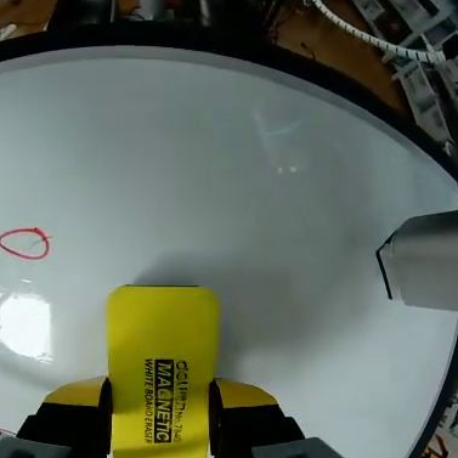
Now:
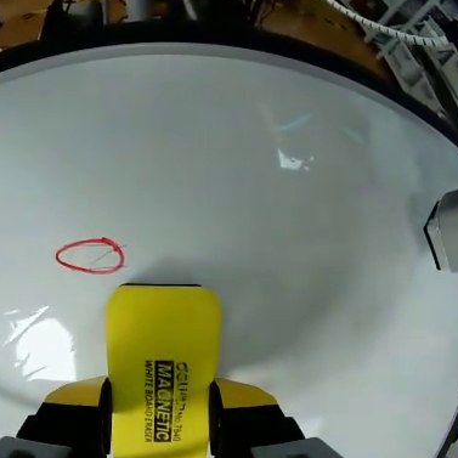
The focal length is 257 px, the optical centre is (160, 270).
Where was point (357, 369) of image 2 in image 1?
[279, 388]
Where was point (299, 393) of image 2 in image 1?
hidden
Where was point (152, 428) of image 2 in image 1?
moved
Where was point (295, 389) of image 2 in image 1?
hidden
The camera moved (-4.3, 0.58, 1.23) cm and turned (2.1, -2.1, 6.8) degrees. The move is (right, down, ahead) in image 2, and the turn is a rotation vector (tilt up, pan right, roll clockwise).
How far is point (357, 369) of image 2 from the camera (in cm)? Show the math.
In image 1: (279, 388)
Lens distortion: too large to triangulate
Depth ≈ 13.2 cm
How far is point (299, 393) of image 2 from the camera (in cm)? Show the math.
In image 1: hidden, so can't triangulate
Depth ≈ 13.3 cm
